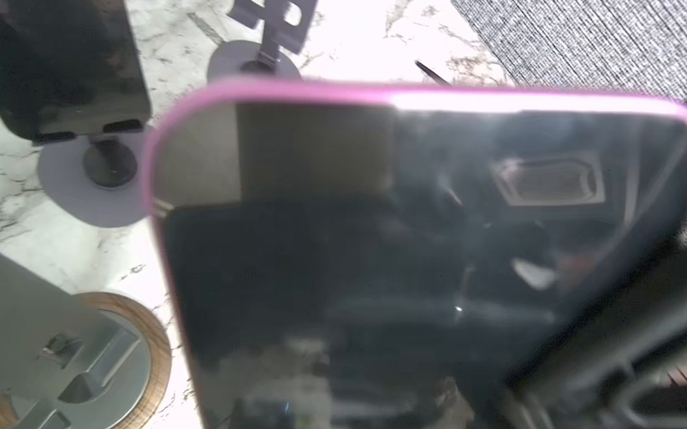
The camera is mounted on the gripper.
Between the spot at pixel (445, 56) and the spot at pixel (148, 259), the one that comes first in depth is the spot at pixel (148, 259).
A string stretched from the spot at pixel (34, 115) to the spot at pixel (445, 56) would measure 0.384 m.
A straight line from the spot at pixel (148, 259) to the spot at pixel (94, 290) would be 0.036 m long.
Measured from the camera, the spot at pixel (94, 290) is 0.254 m away.
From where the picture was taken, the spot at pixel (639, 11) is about 0.405 m away.
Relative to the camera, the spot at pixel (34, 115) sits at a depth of 0.213 m.
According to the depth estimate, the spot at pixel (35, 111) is 0.212 m from the camera.
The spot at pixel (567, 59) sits 0.477 m from the camera.
